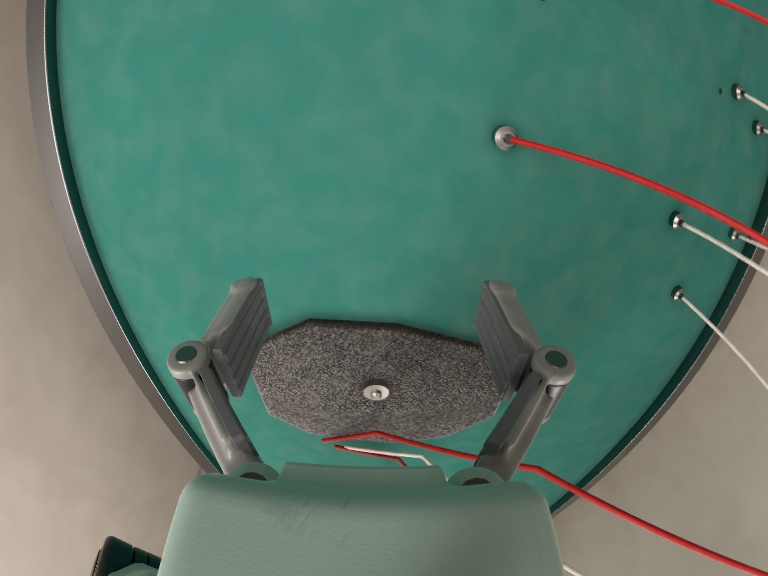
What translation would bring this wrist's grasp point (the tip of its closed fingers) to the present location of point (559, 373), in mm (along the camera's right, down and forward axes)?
(57, 18, -49)

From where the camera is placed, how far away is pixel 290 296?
0.391 m

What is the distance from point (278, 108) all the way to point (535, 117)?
0.247 metres

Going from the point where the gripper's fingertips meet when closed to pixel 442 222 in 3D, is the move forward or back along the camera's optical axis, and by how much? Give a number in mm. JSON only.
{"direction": "forward", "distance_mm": 202}

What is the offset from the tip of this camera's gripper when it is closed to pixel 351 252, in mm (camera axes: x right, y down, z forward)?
(-30, -46, 222)

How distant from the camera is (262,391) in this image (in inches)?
18.76

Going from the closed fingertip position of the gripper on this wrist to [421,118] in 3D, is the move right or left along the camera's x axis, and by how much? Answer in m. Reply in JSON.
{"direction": "right", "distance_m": 0.039}

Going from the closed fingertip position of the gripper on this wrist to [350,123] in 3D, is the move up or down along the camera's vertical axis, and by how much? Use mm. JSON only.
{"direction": "up", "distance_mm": 160}

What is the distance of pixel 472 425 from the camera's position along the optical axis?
558 mm

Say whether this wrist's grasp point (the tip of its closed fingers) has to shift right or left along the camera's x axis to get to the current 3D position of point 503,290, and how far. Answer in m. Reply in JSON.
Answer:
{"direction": "right", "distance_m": 0.051}

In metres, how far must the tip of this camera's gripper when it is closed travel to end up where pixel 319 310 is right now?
0.278

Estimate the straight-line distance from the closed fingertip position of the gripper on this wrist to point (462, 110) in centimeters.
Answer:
23.3

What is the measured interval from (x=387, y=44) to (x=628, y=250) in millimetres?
377

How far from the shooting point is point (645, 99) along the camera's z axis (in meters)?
0.244

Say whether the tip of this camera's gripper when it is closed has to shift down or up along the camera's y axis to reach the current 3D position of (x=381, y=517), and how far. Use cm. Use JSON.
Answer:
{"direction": "down", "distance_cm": 3.0}

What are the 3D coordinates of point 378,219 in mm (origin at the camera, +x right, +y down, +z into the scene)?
(-6, -70, 337)

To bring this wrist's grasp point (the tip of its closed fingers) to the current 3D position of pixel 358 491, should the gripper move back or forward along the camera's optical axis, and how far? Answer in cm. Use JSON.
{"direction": "back", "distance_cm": 8.5}

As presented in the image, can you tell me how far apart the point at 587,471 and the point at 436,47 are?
1.100 metres

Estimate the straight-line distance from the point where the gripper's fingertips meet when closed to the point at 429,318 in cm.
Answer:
28.4

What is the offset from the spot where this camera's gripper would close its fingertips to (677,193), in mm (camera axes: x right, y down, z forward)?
(221, -77, 34)
